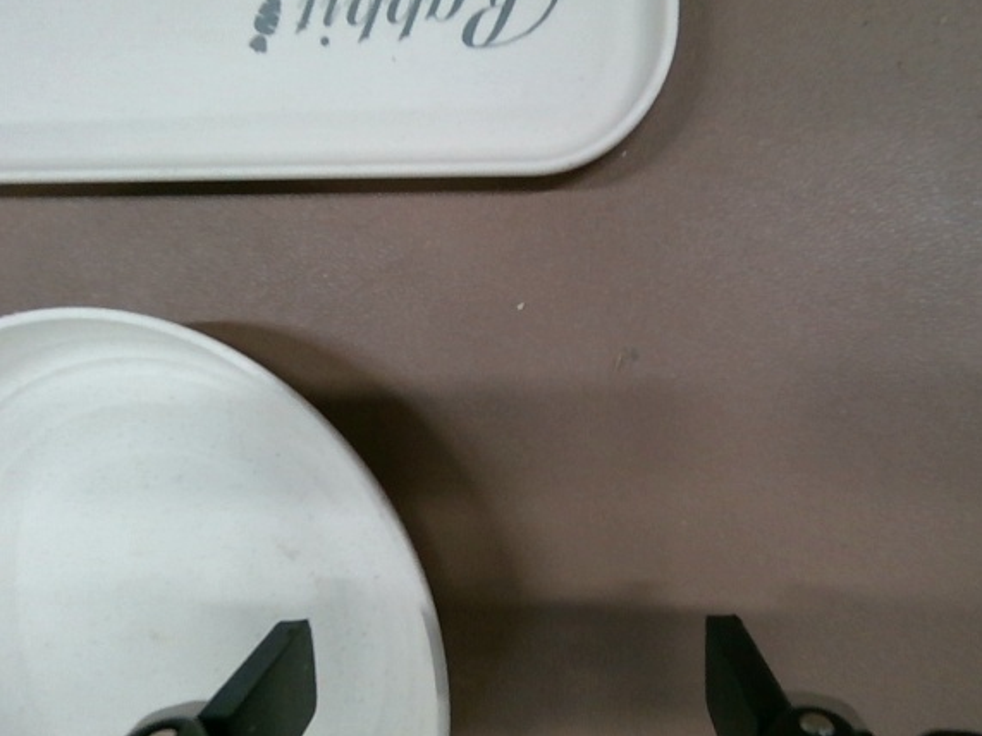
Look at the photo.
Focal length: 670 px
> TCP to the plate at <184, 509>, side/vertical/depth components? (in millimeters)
left: 97, up: 20, forward: 33
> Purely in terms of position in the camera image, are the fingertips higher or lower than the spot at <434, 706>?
higher
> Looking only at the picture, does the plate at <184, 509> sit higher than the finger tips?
yes
